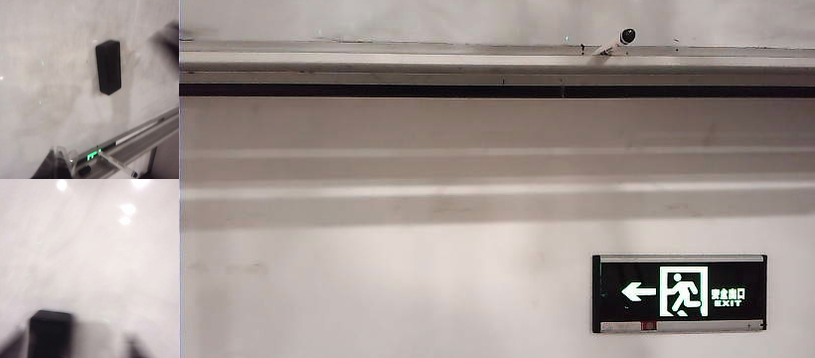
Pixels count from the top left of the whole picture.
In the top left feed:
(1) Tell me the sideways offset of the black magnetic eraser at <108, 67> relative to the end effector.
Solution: About 0.090 m to the right, I think.
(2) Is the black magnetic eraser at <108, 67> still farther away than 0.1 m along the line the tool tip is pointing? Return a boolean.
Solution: True
